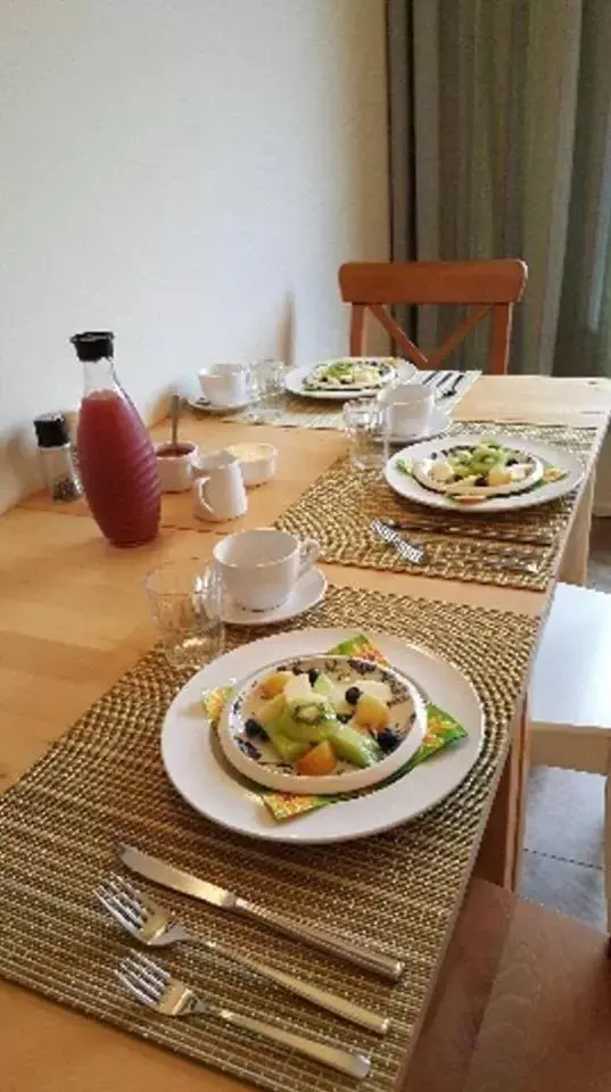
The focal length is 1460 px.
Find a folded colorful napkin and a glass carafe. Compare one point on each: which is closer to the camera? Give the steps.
Folded colorful napkin: at (304, 804), depth ≈ 115.3 cm
Glass carafe: at (114, 451), depth ≈ 160.9 cm
Comparison: 115.3 < 160.9
Closer: folded colorful napkin
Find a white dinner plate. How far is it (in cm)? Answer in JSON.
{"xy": [330, 820], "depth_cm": 113.6}
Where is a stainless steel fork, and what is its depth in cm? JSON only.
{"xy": [173, 933], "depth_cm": 106.6}
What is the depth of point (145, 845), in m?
1.148
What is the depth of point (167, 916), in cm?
108.2
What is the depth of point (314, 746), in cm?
120.0
